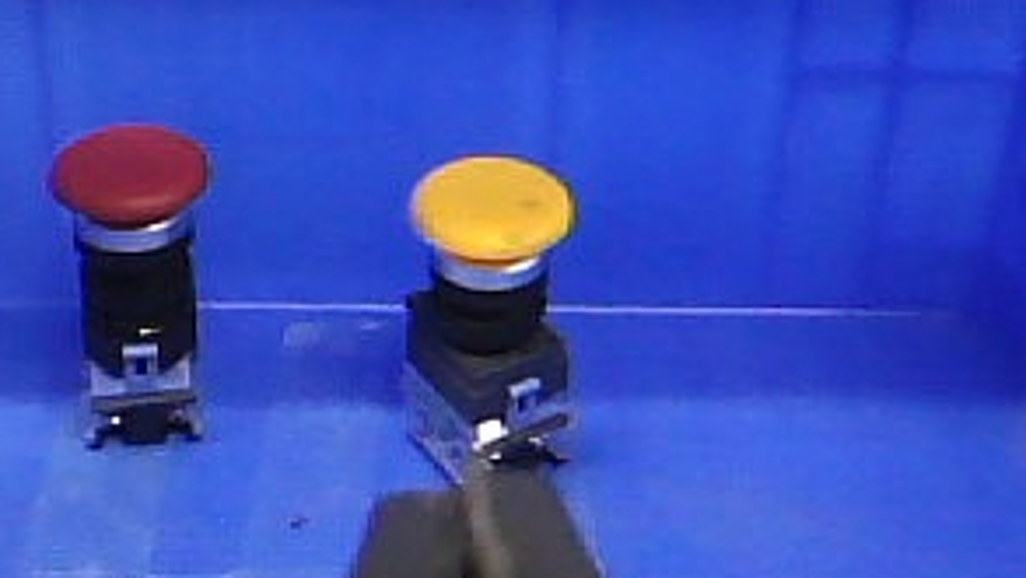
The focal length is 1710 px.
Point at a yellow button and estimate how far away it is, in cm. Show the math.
Location: (488, 208)
Edge pixels: (411, 213), (576, 213)
Apparent span = 576 − 411 = 165 px
Real span ≈ 3.8 cm
Depth = focal length × real span ÷ apparent span = 1710 × 3.8 ÷ 165 = 39.4 cm
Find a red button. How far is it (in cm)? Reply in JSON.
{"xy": [131, 176], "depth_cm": 40.5}
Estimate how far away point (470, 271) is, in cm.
39.0
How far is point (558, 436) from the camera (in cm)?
43.3
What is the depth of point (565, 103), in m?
0.456
